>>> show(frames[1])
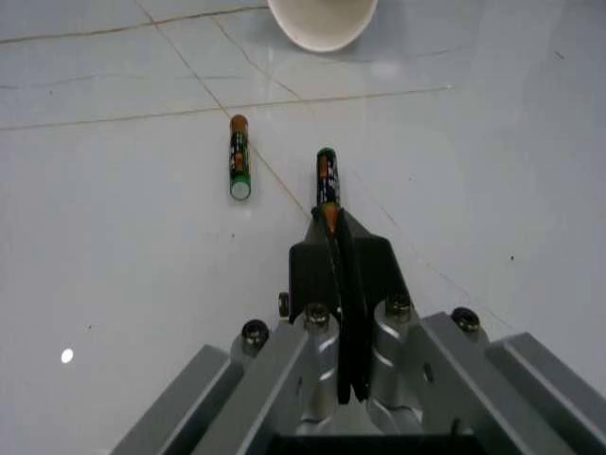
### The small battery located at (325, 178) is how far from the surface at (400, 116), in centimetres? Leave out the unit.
7.0

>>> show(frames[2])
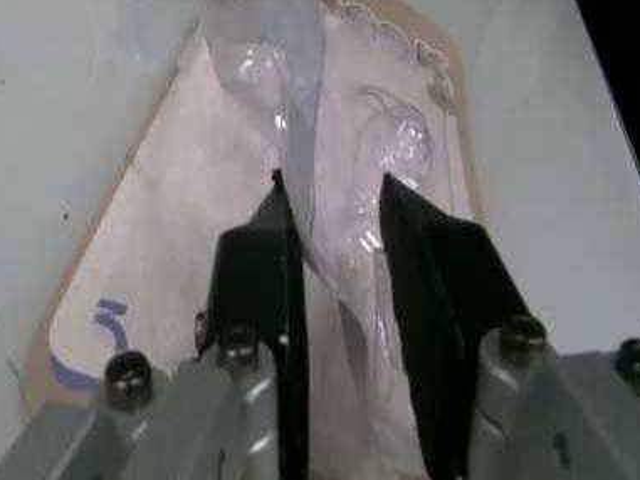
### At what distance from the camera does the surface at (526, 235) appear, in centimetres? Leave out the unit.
18.9

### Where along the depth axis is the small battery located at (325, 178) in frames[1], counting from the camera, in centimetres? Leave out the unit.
14.8

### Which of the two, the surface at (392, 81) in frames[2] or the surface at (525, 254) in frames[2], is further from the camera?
surface at (392, 81) in frames[2]

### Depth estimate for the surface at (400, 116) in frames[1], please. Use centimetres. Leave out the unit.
18.5

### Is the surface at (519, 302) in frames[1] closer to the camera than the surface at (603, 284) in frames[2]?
yes

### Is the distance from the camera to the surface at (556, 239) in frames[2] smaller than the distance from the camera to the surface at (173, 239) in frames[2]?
no

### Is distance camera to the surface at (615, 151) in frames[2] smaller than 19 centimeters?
no

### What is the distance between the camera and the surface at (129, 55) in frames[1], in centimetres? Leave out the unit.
23.5

